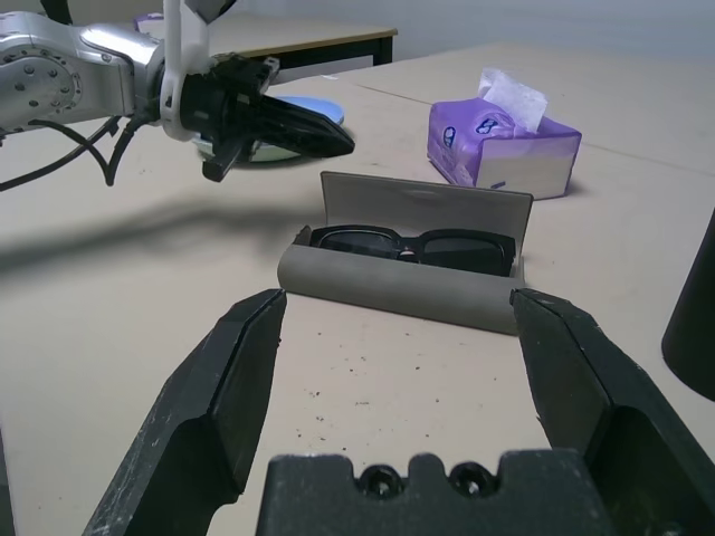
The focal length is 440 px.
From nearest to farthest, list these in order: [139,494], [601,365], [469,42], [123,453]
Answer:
[139,494] < [601,365] < [123,453] < [469,42]

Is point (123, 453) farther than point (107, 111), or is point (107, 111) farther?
point (107, 111)

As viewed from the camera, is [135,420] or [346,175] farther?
[346,175]

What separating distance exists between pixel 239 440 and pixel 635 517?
0.071 meters

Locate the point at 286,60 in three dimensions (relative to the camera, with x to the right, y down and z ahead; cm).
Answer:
(-19.6, -59.5, 128.7)

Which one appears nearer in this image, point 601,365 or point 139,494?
point 139,494

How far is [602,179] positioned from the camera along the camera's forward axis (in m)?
0.432

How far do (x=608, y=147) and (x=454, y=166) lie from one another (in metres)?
0.224

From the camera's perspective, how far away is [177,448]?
0.072 meters

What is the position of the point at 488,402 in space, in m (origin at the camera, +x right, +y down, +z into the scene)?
(0.065, 0.067, 0.214)

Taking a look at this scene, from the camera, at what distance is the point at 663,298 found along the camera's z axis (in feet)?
0.909

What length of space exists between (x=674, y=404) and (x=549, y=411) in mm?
161

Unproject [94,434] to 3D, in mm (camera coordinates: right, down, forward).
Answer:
(-117, 77, 198)

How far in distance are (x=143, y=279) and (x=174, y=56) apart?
147mm

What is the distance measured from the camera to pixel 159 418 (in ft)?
0.246

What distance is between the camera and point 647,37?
49.97 inches

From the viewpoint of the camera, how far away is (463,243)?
0.293 meters

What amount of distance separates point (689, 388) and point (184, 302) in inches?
11.15

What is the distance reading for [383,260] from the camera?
0.275 meters

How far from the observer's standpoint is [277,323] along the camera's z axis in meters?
0.114

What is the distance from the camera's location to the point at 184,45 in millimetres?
279

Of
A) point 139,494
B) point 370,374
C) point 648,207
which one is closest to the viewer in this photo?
point 139,494

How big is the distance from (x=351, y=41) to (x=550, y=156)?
46.89 inches
